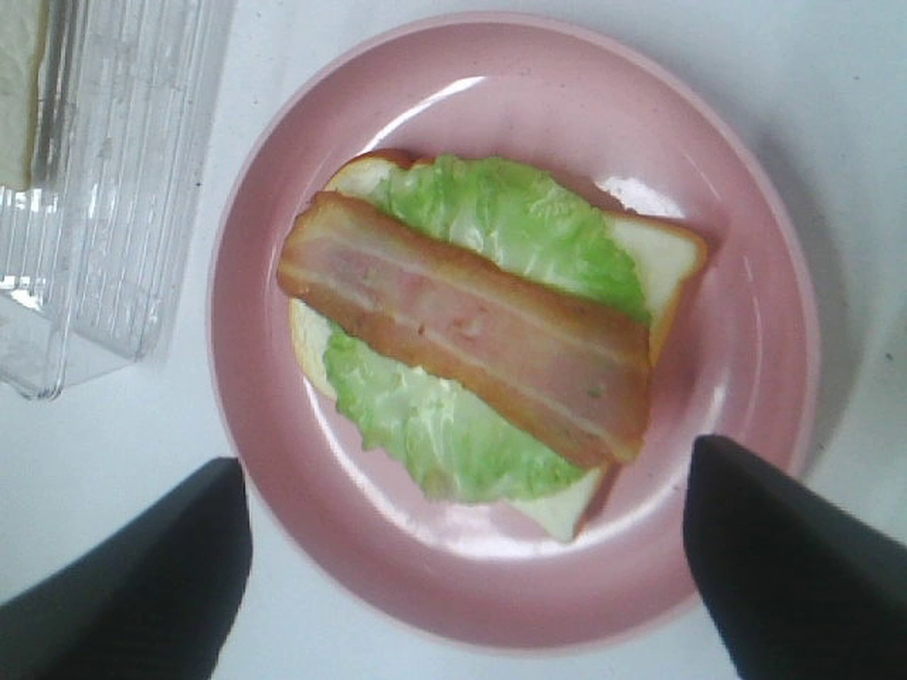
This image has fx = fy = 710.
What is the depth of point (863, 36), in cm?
20.0
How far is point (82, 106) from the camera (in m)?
0.323
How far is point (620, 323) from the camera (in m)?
0.208
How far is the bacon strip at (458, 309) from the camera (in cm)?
23.2
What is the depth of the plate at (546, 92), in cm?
23.7
